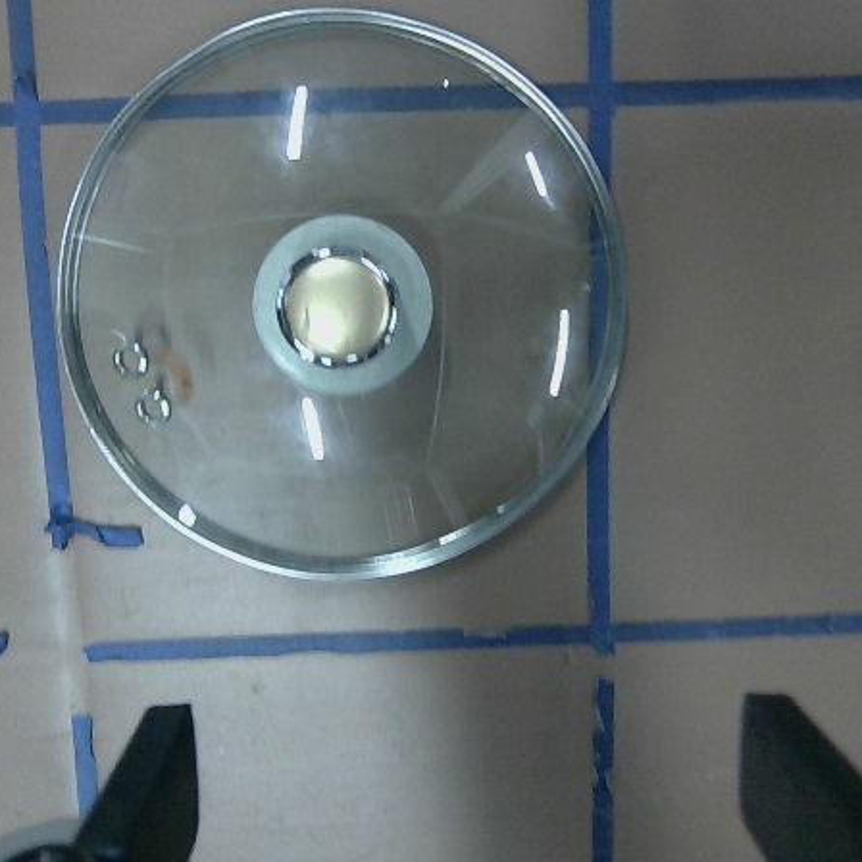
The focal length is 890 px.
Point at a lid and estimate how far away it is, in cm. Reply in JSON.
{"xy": [341, 289], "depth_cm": 32.1}
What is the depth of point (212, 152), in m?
0.374
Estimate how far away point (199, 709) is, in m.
0.409
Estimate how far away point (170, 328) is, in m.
0.384
